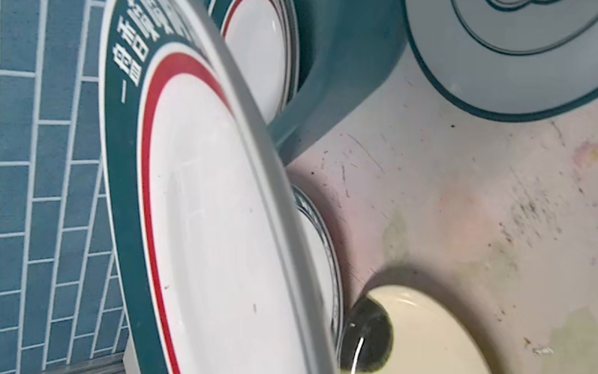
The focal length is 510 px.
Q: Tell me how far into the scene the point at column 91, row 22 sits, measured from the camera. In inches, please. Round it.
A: 23 inches
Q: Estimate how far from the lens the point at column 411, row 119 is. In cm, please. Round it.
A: 35 centimeters
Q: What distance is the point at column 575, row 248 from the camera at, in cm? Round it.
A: 26 centimeters
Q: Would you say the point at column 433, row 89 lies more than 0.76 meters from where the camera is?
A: no
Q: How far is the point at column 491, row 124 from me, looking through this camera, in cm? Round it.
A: 30 centimeters
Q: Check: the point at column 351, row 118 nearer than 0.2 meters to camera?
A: no
